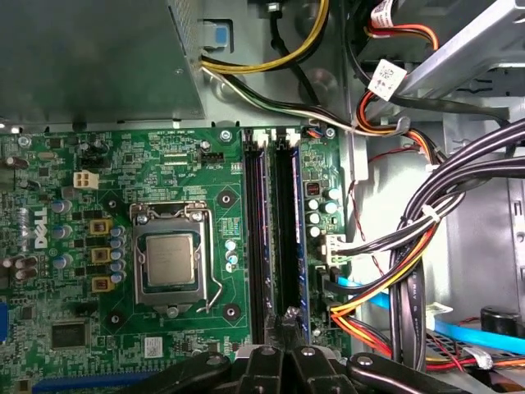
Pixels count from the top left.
(1) If this picture were projected onto a translucent screen, which side would the motherboard at (x=153, y=245) be on for someone watching from behind it: left or right?
1: right
2: left
Solution: 1: right
(2) After a pan to centre the square metal-lidded processor socket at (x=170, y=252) that goes twice as far as needed, on which side of centre does the square metal-lidded processor socket end up, left or right?
1: right
2: left
Solution: 1: right
(3) Starting from the centre of the picture, which direction leads away from the square metal-lidded processor socket, left or right?
1: left
2: right
Solution: 2: right
(4) To put the motherboard at (x=153, y=245) at the image centre by turning the camera, should the camera turn right or left?
1: right
2: left
Solution: 2: left
